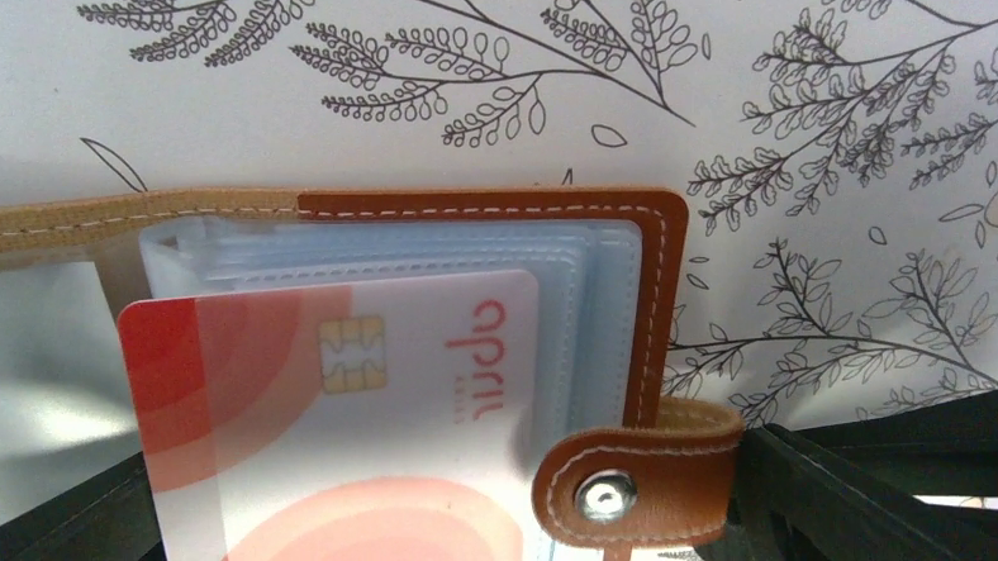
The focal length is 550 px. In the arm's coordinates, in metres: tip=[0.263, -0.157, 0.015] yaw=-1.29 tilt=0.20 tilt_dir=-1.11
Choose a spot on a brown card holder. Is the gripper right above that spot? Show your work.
Brown card holder: at (671, 447)
Going straight down, the gripper lands at: (485, 453)
Error right in the picture ≈ 0.027 m
Error up in the picture ≈ 0.009 m
Picture right, in the arm's axes = (cos(yaw), sin(yaw)) = (cos(-1.29), sin(-1.29)) = (0.277, -0.961)
Picture up, in the arm's axes = (-sin(yaw), cos(yaw)) = (0.961, 0.277)
Move = error right × picture right + error up × picture up = 0.027 × (0.277, -0.961) + 0.009 × (0.961, 0.277) = (0.016, -0.023) m
New position = tip + move = (0.263, -0.157) + (0.016, -0.023) = (0.279, -0.180) m
Length of the move = √(0.016² + (-0.023)²) = 0.028 m
Lined up (within 0.02 m)? 0.028 ≥ 0.02, so no
